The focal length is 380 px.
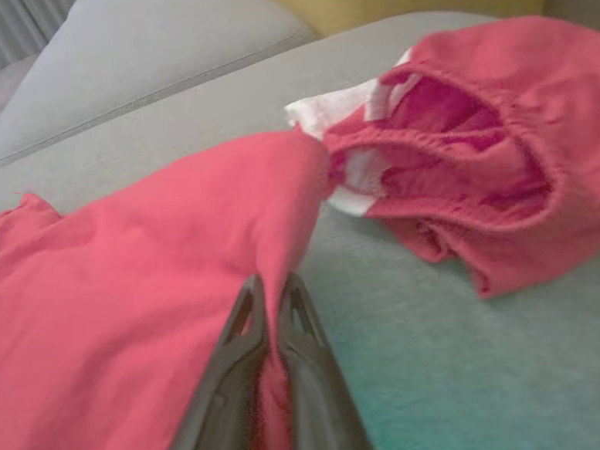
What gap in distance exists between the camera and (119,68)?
0.576 metres

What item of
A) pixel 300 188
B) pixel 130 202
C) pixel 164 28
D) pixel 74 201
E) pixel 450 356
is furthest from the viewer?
pixel 164 28

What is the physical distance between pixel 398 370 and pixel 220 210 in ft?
0.278

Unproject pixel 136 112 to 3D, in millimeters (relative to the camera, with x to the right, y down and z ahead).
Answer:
(-157, -108, 363)

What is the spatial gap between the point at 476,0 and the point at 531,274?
1.739ft

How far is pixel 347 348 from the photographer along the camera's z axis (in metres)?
0.146

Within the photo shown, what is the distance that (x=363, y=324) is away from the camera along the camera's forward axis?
0.498 ft

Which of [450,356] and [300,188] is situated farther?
[450,356]

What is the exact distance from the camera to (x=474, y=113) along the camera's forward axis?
0.181 m

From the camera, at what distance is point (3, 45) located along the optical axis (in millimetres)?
2885

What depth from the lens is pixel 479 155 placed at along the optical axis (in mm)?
148

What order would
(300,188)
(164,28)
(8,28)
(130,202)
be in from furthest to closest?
(8,28) > (164,28) > (130,202) > (300,188)

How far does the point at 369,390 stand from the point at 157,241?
94 mm

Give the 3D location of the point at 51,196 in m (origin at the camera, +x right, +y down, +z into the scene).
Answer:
(-0.185, -0.022, 0.271)

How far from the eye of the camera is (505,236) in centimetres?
14.1

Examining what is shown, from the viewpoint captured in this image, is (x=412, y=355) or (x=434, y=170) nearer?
(x=412, y=355)

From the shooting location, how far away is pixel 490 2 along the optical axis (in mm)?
555

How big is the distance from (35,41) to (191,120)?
141.66 inches

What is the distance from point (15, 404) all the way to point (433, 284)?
0.160 m

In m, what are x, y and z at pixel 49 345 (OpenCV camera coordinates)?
(-0.089, 0.043, 0.126)

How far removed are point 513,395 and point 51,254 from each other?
0.194 meters

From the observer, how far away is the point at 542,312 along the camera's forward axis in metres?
0.145

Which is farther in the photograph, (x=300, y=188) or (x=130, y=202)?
(x=130, y=202)
